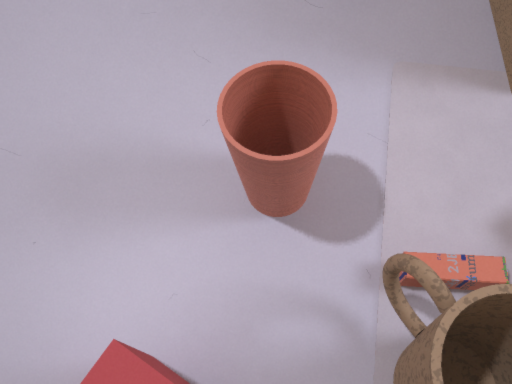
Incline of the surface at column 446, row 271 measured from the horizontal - 0°
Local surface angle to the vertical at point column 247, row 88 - 6°
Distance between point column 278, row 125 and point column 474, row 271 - 16.5 centimetres
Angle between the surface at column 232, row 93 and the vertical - 7°
